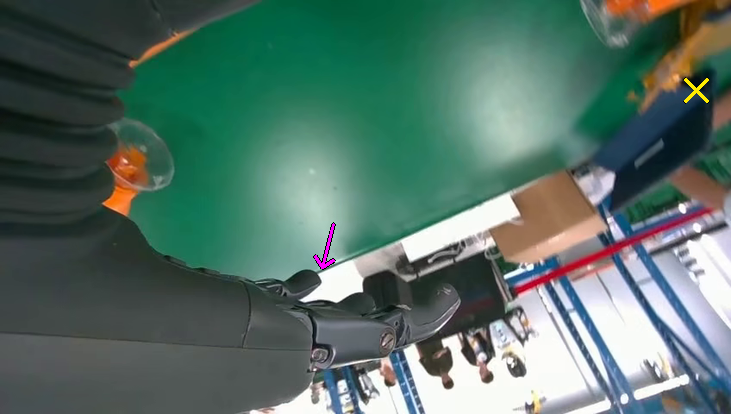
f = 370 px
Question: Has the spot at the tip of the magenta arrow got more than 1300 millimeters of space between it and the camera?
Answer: nope

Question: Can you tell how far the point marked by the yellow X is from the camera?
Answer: roughly 545 millimeters

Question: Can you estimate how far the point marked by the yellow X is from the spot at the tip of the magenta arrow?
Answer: roughly 730 millimeters

